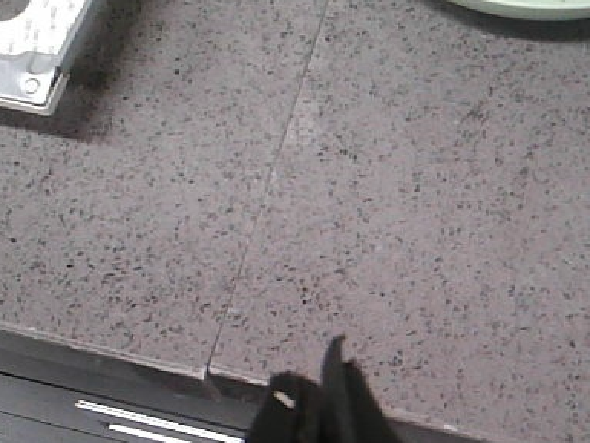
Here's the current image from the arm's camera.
Which is further off, the point at x=206, y=362 or the point at x=157, y=34?
=> the point at x=157, y=34
camera to the point at x=108, y=264 distance pls
[cm]
=> 32.4 cm
Could you tell me how far apart the point at x=108, y=264 and the point at x=281, y=252 really are in cm?
=> 7.4 cm
